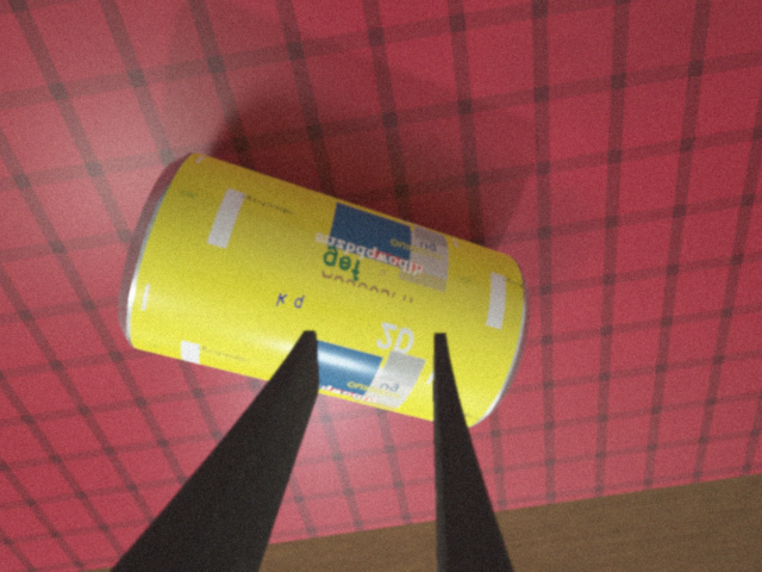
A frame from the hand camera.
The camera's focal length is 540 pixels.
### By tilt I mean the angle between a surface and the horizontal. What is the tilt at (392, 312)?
~33 degrees

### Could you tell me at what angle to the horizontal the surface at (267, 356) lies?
~13 degrees

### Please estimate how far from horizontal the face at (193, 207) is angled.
~55 degrees

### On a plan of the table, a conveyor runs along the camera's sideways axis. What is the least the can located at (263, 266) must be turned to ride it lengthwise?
~19 degrees

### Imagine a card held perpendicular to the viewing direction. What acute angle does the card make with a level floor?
~30 degrees

